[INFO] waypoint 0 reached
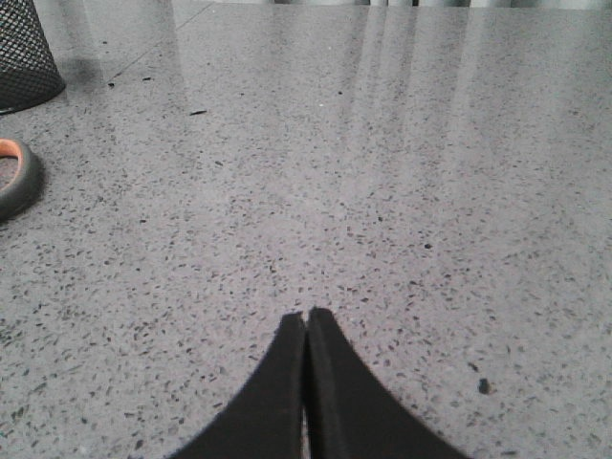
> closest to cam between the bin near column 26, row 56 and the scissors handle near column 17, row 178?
scissors handle
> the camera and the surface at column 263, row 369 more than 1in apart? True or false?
true
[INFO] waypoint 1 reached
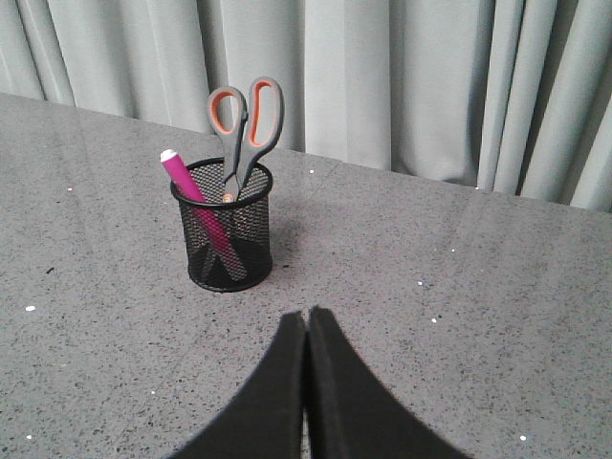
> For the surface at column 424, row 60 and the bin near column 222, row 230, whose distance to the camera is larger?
surface at column 424, row 60
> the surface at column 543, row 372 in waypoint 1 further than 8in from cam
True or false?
true
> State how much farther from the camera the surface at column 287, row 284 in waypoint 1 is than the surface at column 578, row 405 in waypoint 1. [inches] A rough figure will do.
4
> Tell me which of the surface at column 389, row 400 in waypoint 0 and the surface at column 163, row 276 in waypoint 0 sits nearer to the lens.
surface at column 389, row 400 in waypoint 0
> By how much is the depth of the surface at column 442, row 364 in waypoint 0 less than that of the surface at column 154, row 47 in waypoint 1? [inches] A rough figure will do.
21
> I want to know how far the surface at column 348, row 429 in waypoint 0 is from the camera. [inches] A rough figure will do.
3
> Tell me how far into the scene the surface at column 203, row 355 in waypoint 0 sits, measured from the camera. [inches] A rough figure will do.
6
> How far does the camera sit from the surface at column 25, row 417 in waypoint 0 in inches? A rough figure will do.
6
